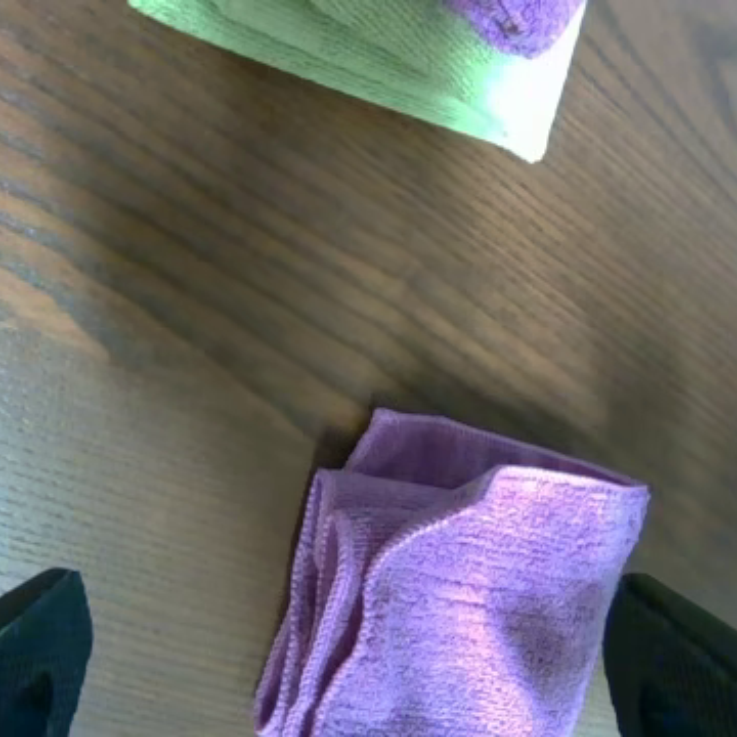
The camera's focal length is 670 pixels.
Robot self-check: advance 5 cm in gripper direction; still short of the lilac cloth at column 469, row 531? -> yes
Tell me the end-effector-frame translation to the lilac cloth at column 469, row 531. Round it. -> right by 4 cm, down by 8 cm, forward by 11 cm
